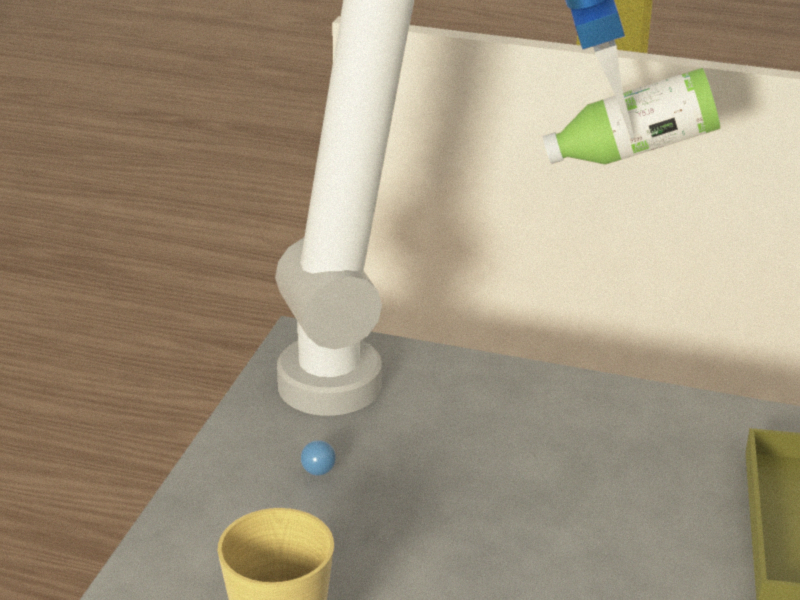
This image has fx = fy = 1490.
**Question:** How far does the camera sit from the bottle at [649, 120]? Measure in metres. Answer in a sentence.
**Answer:** The bottle at [649, 120] appears at a camera distance of 1.45 m.

**Question:** depth from camera for the surface at [270, 50]
Measure in metres. Answer in a sentence.
**Answer:** The distance between the lens and the surface at [270, 50] is 4.12 m.

**Question:** Checking: how far is the surface at [321, 329] from my camera right now? Measure in metres. Answer in a sentence.
**Answer:** Along the camera's viewing axis, the surface at [321, 329] is 1.42 m out.

**Question:** please estimate depth for the ball at [318, 457]
Measure in metres. Answer in a sentence.
**Answer:** The distance from the camera to the ball at [318, 457] is 1.37 m.

**Question:** Estimate the true distance between the ball at [318, 457] and the bottle at [649, 120]. Measure in metres. Answer in a sentence.
**Answer:** A straight line from the ball at [318, 457] to the bottle at [649, 120] would be 0.46 m long.

**Question:** How far back from the lens is the surface at [504, 507]? Measure in metres. Answer in a sentence.
**Answer:** From the viewpoint of this photo, the surface at [504, 507] is 1.35 m away.

